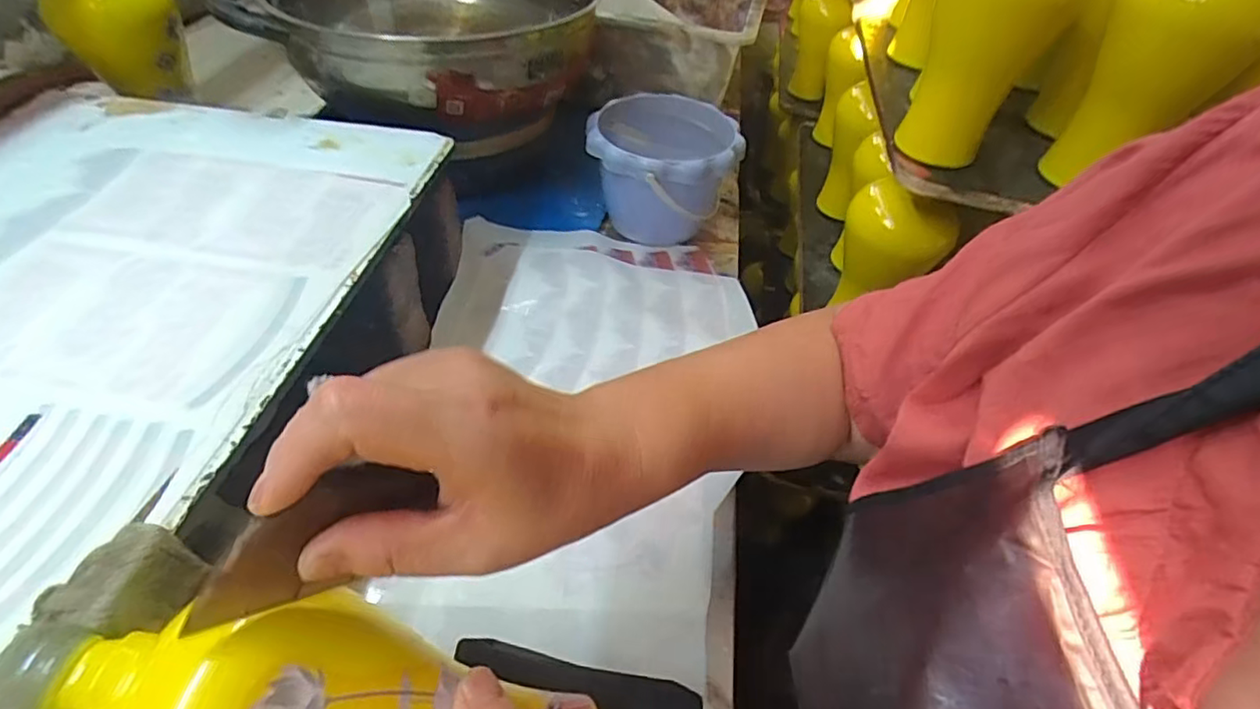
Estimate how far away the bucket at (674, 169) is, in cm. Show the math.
Edge pixels: (584, 148), (745, 148)
Physical span ≈ 18.4 cm
Span in the image = 745 − 584 = 161 px
Focal length ≈ 610 px
Distance from the camera = focal length × physical span ÷ span in the image = 610 × 18.4 ÷ 161 = 69.7 cm
